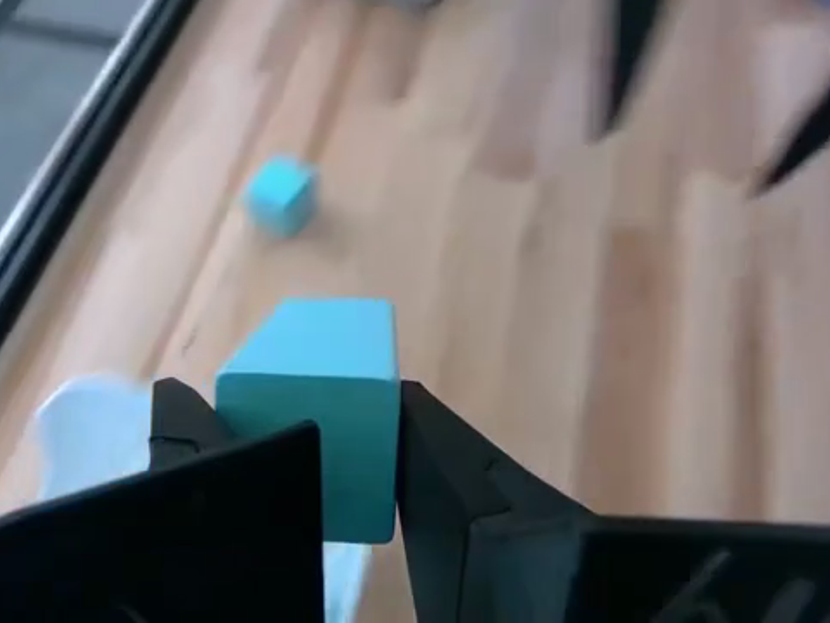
Q1. Is the small teal block at (x=282, y=187) small enough across to fit a 2 centimeters opening? Format: JSON
A1. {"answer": false}

Q2. Looking at this photo, what's the depth of the small teal block at (x=282, y=187)? (in cm) Format: JSON
A2. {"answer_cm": 31.8}

